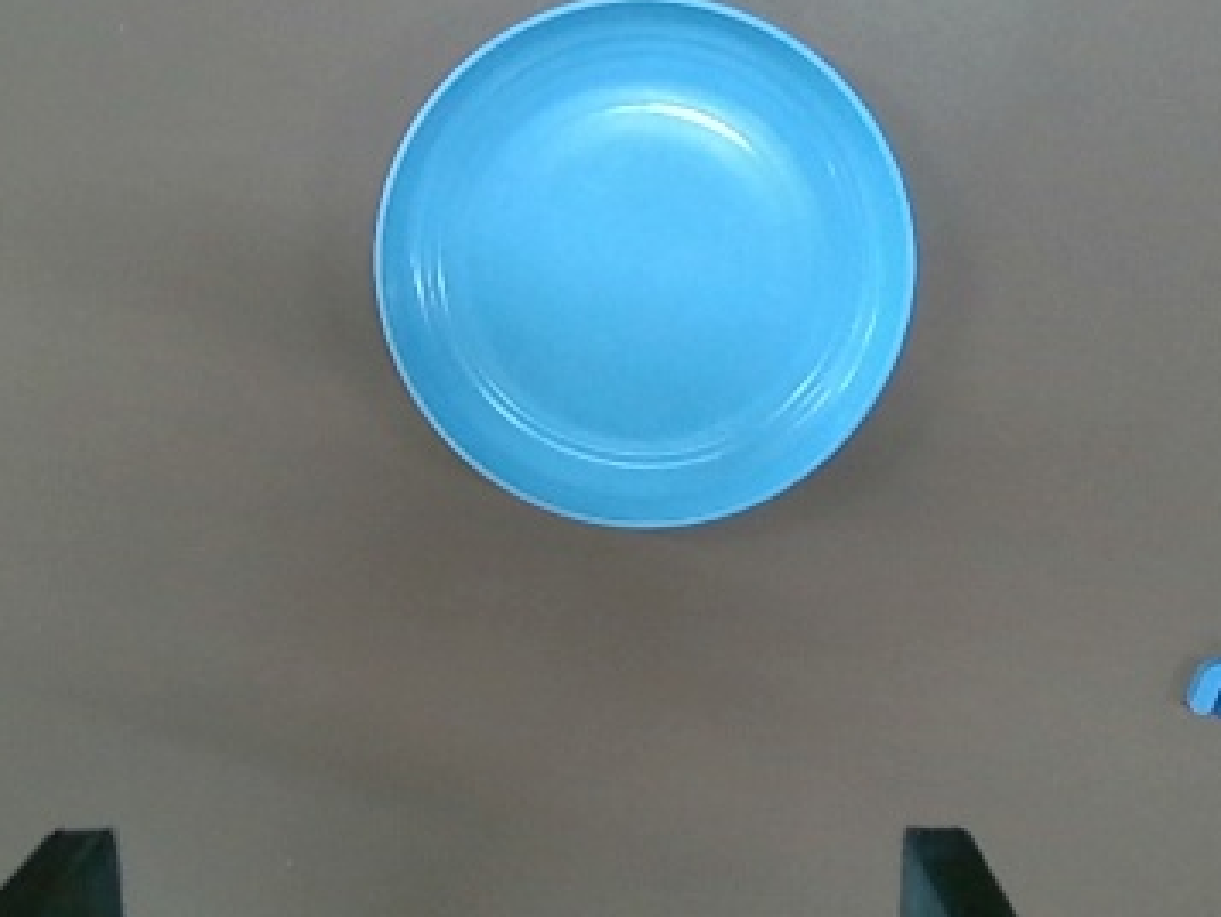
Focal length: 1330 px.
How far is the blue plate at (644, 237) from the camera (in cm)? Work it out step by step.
Real size ~ 19.6 cm
Opposite edges: (377, 260), (914, 260)
Size in pixels = 914 - 377 = 537 px
Distance = focal length * real size / size in pixels = 1330 * 19.6 / 537 = 48.5 cm
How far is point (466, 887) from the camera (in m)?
0.57
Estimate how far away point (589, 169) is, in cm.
49.4
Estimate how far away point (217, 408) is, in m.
0.53
